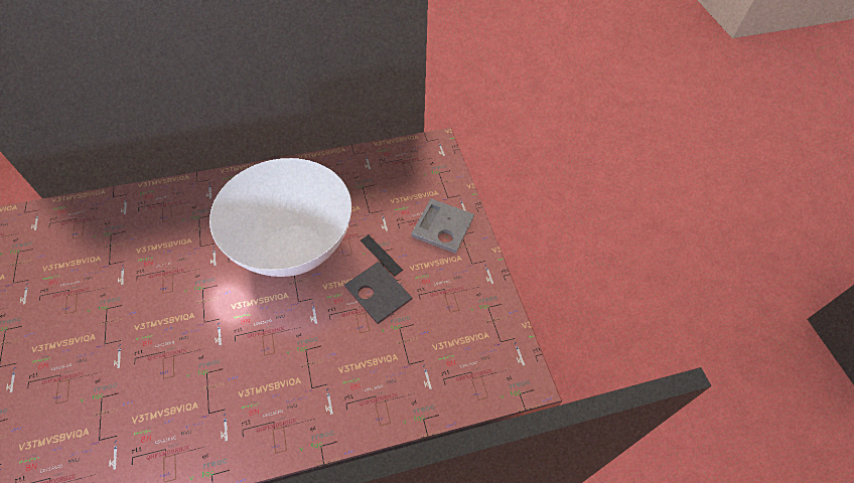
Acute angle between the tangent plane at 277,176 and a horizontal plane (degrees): 67
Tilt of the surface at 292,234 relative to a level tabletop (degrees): 0
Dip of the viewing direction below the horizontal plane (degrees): 56
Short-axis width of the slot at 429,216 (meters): 0.02
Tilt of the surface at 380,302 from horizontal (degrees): 0
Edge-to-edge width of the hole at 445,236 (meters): 0.03
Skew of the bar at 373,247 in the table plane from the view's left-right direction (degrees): 49
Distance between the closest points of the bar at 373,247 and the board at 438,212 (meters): 0.06
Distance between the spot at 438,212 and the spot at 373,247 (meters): 0.15
